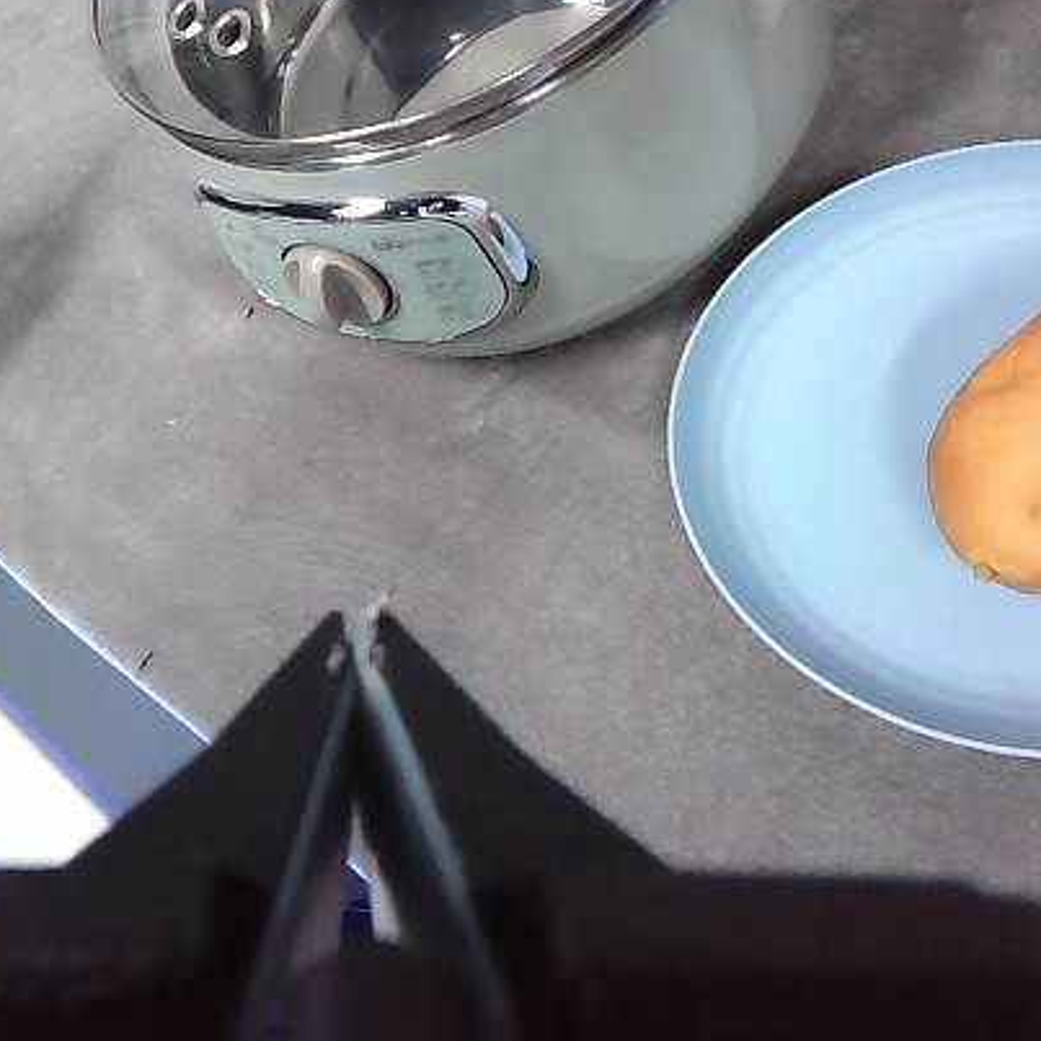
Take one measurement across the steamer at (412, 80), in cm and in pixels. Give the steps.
Physical size ~ 24.5 cm
Endpoints: (112, 80), (822, 80)
Size in pixels = 822 - 112 = 710 px
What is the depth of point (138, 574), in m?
0.48
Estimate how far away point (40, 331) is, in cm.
56.8
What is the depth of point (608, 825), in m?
0.09
